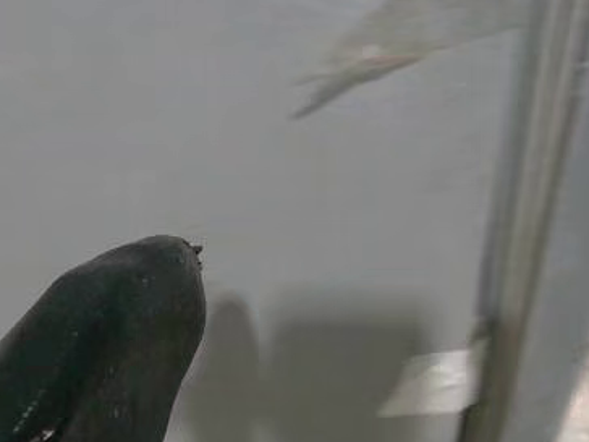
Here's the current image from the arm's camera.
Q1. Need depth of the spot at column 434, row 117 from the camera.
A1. Somewhere near 15.0 centimeters.

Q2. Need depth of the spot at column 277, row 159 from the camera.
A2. Somewhere near 15.8 centimeters.

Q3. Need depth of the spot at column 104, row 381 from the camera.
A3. Somewhere near 7.1 centimeters.

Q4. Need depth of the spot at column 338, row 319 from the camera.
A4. Somewhere near 19.4 centimeters.

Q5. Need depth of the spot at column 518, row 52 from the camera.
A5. Somewhere near 13.9 centimeters.

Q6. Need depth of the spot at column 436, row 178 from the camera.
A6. Somewhere near 16.1 centimeters.

